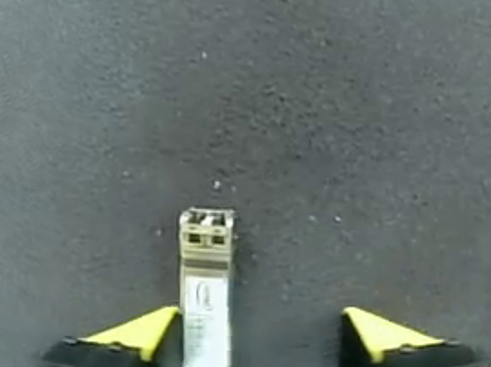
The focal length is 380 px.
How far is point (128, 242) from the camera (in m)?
0.110
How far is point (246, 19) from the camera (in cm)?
10.9
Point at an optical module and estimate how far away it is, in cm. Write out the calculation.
Location: (206, 304)
Endpoints: (180, 300), (230, 300)
Size in pixels = 230 - 180 = 50 px
Physical size ≈ 1.4 cm
Distance from the camera = focal length · physical size / size in pixels = 380 · 1.4 / 50 = 10.6 cm
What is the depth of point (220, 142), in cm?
10.9
